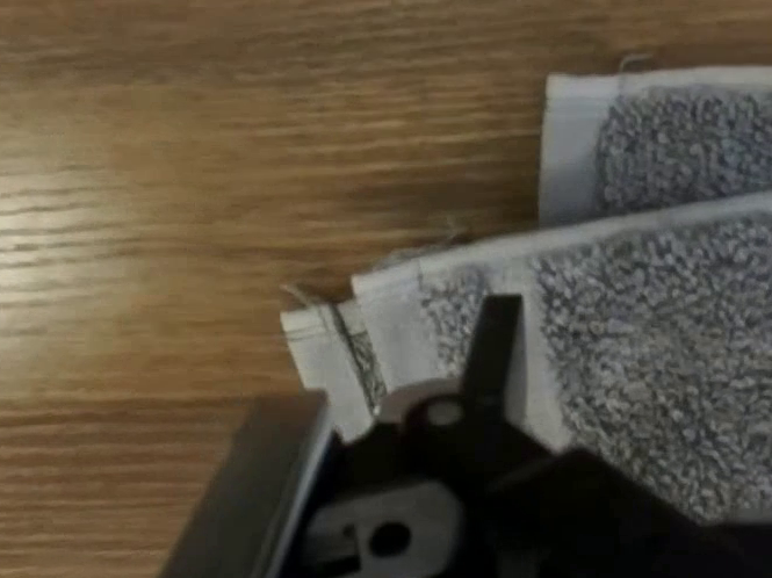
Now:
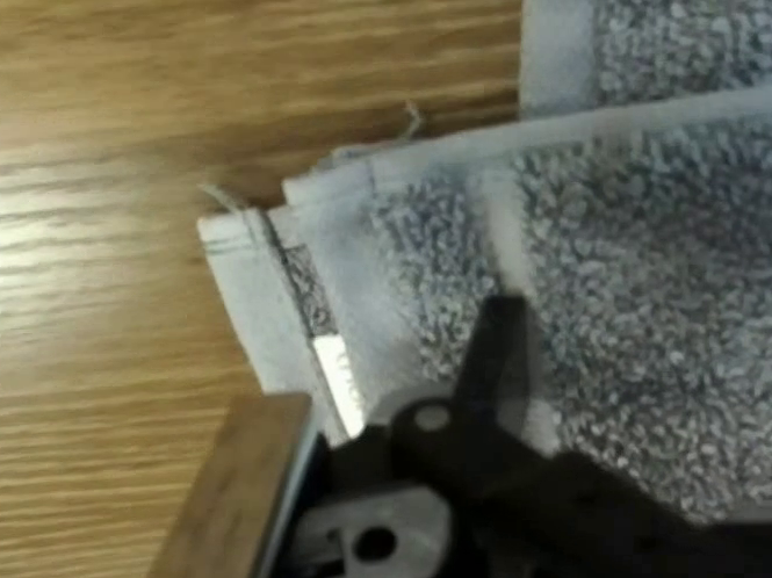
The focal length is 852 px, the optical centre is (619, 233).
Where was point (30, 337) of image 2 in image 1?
out of view
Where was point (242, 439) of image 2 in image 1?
on the gripper
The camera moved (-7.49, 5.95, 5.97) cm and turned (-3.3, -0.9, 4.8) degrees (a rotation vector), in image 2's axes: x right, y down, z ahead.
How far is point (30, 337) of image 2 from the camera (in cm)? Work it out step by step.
Match in image 1: out of view, so can't triangulate
Depth by eye ≈ 17.6 cm
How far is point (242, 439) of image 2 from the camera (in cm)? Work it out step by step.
Match in image 1: it moves with the camera, so can't triangulate
Depth by eye ≈ 10.6 cm
